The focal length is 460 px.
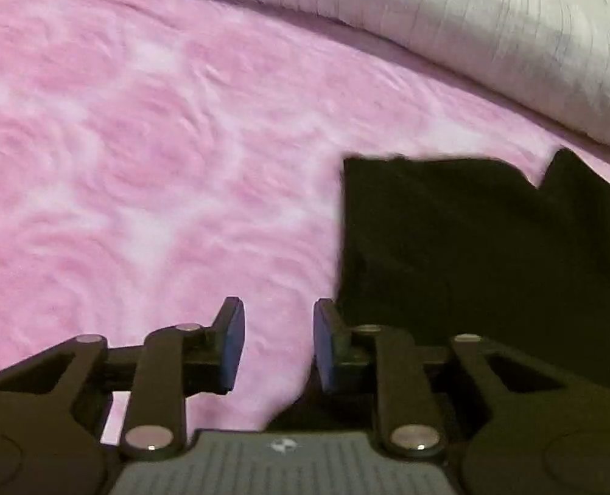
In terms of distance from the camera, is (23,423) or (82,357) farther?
(82,357)

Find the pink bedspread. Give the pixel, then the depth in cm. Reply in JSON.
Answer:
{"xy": [61, 151], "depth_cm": 27.2}

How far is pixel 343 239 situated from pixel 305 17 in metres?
0.287

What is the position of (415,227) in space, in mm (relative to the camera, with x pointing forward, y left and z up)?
(273, -68, 12)

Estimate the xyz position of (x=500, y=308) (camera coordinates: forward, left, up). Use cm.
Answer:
(25.0, -11.6, -3.8)

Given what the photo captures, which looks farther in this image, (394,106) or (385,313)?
(394,106)

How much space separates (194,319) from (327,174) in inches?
5.53

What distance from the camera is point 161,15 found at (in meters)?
0.385

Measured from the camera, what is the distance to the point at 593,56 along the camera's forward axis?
0.359m

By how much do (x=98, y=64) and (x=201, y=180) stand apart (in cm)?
15.9

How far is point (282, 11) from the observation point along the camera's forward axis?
42.7cm

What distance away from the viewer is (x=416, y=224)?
0.275 m

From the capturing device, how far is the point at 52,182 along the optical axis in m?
0.257

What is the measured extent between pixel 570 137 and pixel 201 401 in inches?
17.30

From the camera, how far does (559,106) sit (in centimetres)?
39.2

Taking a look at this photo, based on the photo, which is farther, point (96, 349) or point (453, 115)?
point (453, 115)

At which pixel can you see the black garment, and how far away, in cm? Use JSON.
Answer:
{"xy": [505, 261], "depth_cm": 27.5}

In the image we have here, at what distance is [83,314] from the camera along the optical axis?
217 mm

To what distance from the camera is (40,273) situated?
222 mm
